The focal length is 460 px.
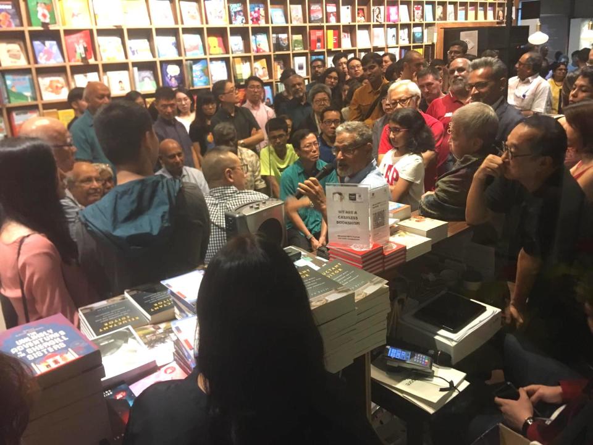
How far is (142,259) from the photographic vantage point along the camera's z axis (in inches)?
61.8

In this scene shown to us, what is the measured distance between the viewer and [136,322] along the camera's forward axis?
4.71 feet

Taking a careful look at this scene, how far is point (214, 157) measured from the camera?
7.73 ft

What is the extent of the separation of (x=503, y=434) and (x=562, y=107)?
1.21 m

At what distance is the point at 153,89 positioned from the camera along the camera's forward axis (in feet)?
14.4

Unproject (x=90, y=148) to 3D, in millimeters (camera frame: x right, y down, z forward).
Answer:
(-1414, -511, 3156)

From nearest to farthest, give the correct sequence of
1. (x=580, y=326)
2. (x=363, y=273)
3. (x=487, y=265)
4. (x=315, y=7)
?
(x=363, y=273), (x=580, y=326), (x=487, y=265), (x=315, y=7)

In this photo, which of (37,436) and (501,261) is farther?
(501,261)

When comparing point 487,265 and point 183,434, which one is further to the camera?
point 487,265

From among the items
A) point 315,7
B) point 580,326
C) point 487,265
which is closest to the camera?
point 580,326

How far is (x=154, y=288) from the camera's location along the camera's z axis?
1.57 m

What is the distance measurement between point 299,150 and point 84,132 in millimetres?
1512

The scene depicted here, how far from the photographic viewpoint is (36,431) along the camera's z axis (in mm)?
1017

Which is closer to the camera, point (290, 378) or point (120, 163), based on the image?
point (290, 378)

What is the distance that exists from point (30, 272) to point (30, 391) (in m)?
0.55

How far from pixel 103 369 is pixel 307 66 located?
12.3 ft

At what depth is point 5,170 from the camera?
140 centimetres

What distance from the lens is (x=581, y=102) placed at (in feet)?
5.36

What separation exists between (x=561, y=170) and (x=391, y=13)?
2.82 meters

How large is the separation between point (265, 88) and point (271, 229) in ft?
9.95

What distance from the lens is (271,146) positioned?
11.0ft

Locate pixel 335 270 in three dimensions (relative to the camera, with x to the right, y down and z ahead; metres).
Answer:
(0.13, 0.16, 1.52)

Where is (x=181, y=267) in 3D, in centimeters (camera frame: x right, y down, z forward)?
(-41, 16, 165)
